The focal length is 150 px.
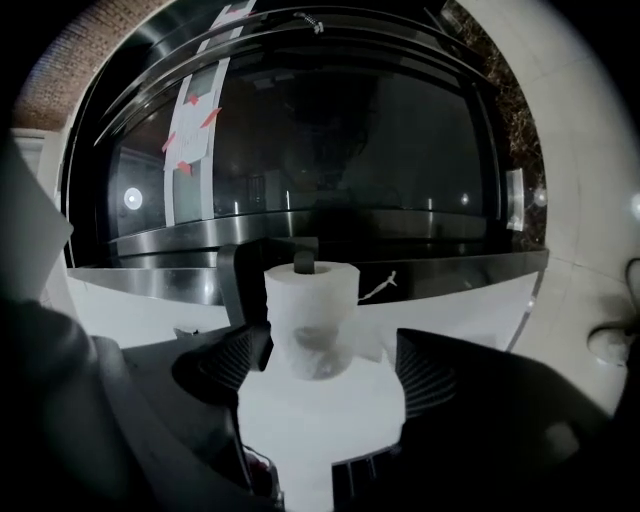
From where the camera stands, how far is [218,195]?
424 mm

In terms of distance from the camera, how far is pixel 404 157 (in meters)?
0.406

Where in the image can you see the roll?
(313, 311)

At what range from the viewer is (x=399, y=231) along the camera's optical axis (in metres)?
0.454

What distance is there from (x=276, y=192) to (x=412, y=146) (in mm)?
476

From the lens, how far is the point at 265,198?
430mm

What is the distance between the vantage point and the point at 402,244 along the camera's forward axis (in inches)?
18.17

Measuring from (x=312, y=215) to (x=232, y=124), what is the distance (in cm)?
43.2

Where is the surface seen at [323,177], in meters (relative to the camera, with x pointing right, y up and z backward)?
(0.008, 0.230, -0.421)

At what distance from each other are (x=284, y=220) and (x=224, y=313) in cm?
30.0

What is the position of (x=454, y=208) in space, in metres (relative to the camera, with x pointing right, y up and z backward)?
(0.499, 0.173, -0.443)

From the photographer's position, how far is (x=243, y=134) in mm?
385

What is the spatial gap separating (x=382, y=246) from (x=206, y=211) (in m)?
0.599

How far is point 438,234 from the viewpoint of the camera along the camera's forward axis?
0.457 meters

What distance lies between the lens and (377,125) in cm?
38.3
